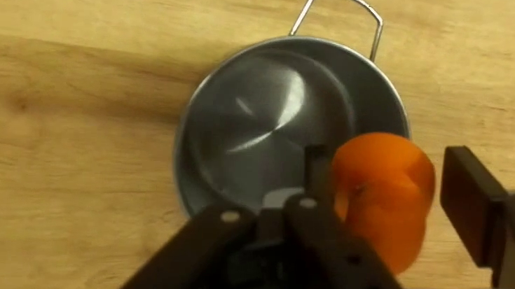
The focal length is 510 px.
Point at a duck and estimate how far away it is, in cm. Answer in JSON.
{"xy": [386, 202], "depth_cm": 15.4}
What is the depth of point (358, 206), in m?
0.157
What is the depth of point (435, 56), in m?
0.278
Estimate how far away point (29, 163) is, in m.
0.249
